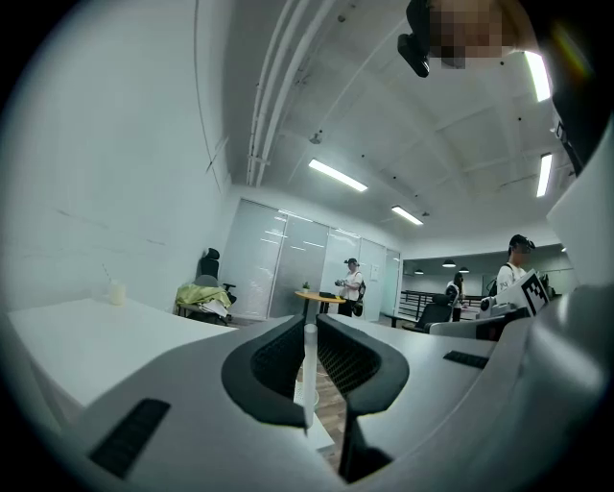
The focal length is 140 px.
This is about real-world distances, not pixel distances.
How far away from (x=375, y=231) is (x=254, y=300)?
3.551 m

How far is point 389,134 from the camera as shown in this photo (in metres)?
1.948

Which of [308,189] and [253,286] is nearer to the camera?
[253,286]

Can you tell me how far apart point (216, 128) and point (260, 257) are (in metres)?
2.080

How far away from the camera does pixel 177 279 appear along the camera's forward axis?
4.072 ft

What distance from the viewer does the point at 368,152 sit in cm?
245.3

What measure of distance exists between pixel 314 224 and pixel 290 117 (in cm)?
211.8

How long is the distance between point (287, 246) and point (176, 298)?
2.015 meters

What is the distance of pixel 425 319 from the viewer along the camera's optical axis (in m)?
1.247

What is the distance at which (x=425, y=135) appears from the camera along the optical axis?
1.699m

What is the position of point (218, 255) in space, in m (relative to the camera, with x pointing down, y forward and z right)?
(0.164, 2.155, -1.458)

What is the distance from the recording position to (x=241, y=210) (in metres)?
2.570

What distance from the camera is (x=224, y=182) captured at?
2060 millimetres

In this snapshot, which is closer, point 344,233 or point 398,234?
point 344,233

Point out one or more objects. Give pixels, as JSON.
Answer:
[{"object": "white straw", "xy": [307, 366]}]

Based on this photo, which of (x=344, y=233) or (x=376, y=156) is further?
(x=344, y=233)

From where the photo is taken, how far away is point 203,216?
163.0 centimetres

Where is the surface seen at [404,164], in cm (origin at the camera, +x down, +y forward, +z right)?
(-168.8, 248.0, 203.6)
